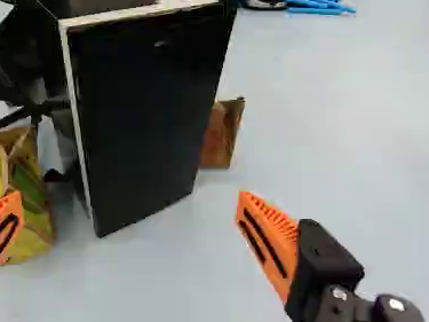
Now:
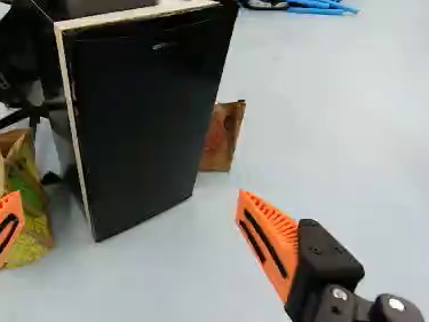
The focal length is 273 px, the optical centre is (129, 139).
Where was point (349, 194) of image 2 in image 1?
[347, 190]
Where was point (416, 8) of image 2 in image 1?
[414, 8]
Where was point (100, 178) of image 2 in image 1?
[102, 173]
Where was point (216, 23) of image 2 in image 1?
[216, 22]
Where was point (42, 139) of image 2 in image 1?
[44, 137]
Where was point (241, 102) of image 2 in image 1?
[241, 100]
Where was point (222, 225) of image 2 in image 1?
[222, 222]
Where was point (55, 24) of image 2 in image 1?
[59, 22]
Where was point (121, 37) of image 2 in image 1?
[124, 34]
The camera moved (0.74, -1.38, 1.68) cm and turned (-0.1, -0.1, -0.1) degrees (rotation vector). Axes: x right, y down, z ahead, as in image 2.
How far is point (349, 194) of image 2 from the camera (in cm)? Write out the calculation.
In image 1: (347, 190)
Lens distortion: small
With the camera's turn undone = (347, 190) rotated by (0.1, 0.1, 0.1) degrees = (348, 190)
Disparity in y = 190 - 194 = -4 px, too small to triangulate
Estimated depth ≈ 121.7 cm
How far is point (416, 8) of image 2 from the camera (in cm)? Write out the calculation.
In image 1: (414, 8)
Lens distortion: too large to triangulate
Estimated depth ≈ 347.7 cm
